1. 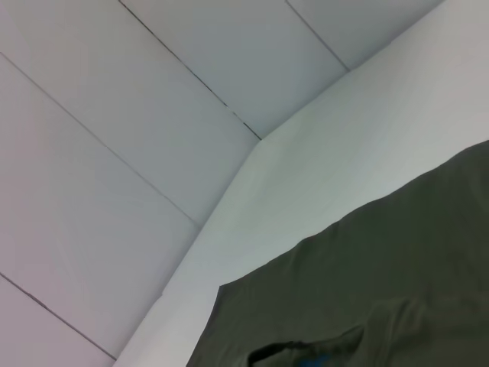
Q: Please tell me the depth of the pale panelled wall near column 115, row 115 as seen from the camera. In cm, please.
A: 117.1
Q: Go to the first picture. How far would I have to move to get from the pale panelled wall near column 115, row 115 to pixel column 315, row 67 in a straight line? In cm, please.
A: 52.5
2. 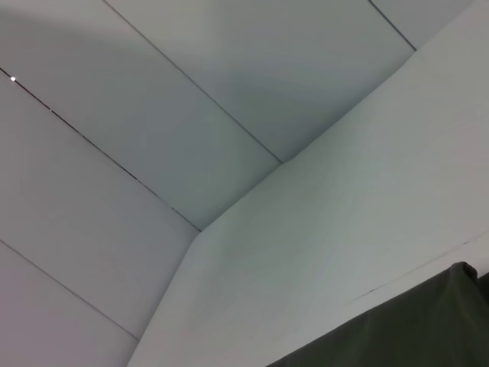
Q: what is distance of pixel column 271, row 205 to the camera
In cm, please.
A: 100.1
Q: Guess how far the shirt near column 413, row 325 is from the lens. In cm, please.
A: 40.0
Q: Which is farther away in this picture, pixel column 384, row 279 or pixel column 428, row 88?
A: pixel column 428, row 88
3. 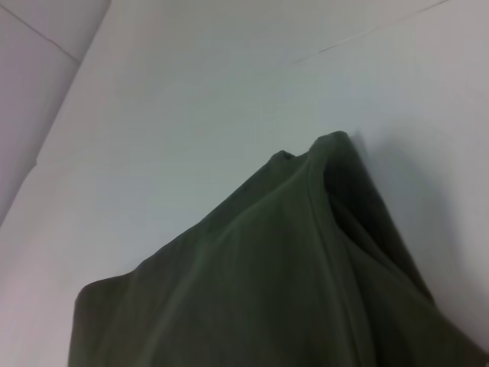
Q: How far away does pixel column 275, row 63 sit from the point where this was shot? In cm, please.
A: 41.4
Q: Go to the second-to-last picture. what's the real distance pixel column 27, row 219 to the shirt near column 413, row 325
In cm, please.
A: 92.2
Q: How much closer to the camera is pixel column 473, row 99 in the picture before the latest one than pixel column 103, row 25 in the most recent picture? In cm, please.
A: 32.8
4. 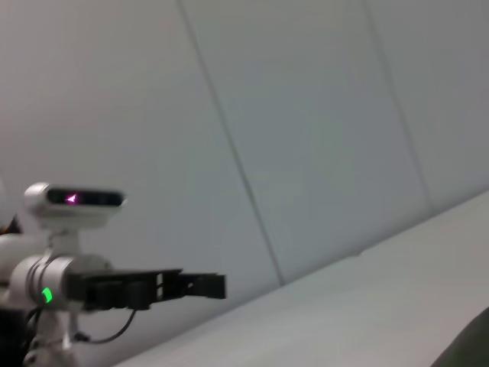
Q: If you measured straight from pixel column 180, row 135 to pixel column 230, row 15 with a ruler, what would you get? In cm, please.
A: 24.5
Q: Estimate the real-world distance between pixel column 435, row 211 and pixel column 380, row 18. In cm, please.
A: 43.4
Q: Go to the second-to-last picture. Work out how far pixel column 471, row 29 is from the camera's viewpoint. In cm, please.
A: 28.1
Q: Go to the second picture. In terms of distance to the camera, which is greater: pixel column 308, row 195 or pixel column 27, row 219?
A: pixel column 27, row 219
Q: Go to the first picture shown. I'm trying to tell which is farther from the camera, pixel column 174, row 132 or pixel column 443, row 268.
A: pixel column 174, row 132
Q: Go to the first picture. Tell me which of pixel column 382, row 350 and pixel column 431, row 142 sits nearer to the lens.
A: pixel column 382, row 350
